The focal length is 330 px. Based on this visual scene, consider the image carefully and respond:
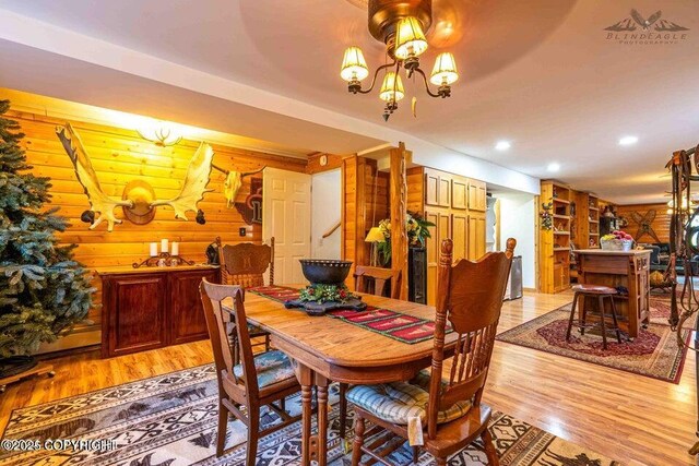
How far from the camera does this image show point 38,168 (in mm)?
3184

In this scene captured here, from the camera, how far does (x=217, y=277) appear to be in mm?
3873

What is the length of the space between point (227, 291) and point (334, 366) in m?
0.58

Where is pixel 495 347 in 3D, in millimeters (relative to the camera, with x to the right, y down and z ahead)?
(1546, 1216, 3455)

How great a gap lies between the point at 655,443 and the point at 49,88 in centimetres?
455

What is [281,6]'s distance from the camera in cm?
176

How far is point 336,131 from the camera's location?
3.35 meters

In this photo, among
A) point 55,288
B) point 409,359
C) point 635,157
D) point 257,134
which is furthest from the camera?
point 635,157

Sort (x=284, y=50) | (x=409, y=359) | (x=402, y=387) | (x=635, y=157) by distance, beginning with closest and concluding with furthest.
(x=409, y=359) → (x=402, y=387) → (x=284, y=50) → (x=635, y=157)

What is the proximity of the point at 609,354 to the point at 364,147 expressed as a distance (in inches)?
132

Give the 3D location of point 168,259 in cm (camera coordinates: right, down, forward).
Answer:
(-209, 30, 378)

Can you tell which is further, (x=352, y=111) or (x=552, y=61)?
(x=352, y=111)

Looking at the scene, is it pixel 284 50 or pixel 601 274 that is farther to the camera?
pixel 601 274

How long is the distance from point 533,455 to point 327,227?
3.65 meters

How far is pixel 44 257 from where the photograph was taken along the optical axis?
2.62 m

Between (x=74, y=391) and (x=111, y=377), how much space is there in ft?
0.90

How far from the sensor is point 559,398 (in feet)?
7.79

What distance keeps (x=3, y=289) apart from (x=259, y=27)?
2590mm

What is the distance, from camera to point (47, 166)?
322 centimetres

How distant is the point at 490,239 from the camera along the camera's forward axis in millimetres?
6371

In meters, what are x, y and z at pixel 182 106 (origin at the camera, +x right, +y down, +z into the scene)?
(-1.37, -1.04, 2.68)

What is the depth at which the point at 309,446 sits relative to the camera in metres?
1.44

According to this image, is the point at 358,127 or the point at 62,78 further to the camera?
the point at 358,127
